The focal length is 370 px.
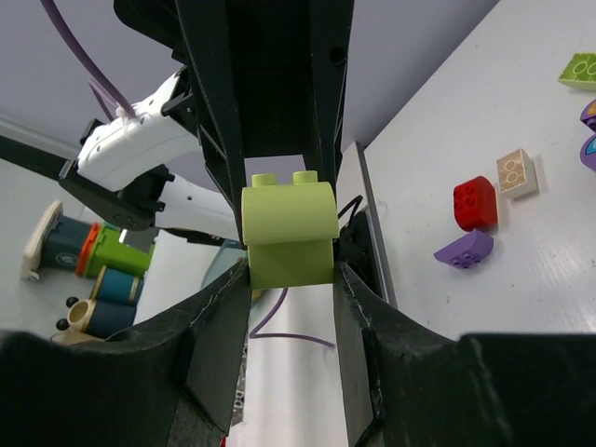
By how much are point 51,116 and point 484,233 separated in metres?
0.803

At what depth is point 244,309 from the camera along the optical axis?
4.89 inches

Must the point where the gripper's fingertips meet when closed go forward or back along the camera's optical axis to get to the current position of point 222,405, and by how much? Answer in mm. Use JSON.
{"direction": "back", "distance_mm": 56}

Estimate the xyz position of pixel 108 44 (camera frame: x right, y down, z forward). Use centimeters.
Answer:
(-34.0, -30.6, 62.4)

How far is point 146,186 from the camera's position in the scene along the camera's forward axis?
1.550 ft

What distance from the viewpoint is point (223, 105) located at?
0.156 metres

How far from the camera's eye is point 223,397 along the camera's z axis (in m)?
0.096

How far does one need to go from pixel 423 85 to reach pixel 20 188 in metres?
2.916

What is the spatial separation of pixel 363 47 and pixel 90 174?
19.35 inches

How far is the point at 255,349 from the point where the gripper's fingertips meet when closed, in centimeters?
82.7

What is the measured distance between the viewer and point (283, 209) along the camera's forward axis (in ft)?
0.421

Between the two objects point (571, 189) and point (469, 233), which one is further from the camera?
point (469, 233)

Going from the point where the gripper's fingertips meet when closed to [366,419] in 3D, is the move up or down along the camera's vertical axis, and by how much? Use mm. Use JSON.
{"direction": "down", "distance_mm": 18}

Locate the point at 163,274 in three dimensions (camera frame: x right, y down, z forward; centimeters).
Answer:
(-88.7, 32.7, 227.7)

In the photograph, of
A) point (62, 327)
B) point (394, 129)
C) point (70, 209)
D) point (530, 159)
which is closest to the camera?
point (530, 159)

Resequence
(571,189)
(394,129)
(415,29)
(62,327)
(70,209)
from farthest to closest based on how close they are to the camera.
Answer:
(70,209), (62,327), (394,129), (415,29), (571,189)

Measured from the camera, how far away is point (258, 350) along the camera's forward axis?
0.891m

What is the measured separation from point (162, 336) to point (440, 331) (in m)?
0.434

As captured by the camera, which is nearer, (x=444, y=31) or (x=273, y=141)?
(x=273, y=141)

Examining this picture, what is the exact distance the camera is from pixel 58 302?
2409 mm

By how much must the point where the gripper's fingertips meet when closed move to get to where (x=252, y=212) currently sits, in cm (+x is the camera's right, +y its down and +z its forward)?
(-1.3, -2.2, -2.2)

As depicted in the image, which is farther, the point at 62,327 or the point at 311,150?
the point at 62,327

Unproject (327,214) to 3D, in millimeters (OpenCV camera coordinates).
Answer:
(8, -3, 129)

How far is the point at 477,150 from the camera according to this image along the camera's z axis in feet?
1.615

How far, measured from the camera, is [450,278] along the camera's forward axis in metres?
0.459

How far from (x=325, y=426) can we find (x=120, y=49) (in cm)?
72.2

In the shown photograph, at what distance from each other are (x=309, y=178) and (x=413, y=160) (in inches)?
19.85
